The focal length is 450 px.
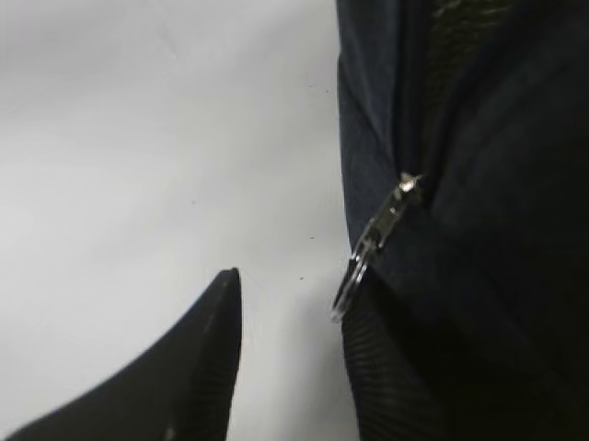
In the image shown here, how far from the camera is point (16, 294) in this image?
211mm

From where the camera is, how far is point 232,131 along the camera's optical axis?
0.238 m

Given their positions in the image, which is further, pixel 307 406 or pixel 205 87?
pixel 205 87

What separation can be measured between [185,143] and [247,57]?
0.065 metres

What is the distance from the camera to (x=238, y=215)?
0.704ft

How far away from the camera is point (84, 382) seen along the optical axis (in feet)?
0.617

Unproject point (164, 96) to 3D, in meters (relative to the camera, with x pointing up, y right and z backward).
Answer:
(0.061, -0.075, -0.256)

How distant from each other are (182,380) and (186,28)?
0.833 ft

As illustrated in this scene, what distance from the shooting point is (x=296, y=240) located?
205 millimetres

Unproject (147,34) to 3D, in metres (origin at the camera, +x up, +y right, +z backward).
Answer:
(0.105, -0.092, -0.281)

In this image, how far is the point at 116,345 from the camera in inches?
7.61

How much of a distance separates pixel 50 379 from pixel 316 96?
0.595 ft

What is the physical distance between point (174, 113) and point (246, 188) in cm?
6.7

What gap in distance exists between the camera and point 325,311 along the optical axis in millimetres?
188

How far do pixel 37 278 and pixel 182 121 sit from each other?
0.105m

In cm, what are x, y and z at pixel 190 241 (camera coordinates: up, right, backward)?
(-1.8, -5.0, -21.2)

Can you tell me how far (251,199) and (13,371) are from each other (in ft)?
0.414

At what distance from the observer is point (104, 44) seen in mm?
281

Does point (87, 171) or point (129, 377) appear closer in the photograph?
point (129, 377)

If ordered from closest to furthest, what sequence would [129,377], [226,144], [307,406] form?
[129,377] → [307,406] → [226,144]

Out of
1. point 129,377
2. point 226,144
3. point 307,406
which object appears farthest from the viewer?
point 226,144

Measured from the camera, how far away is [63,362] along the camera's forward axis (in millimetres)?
193
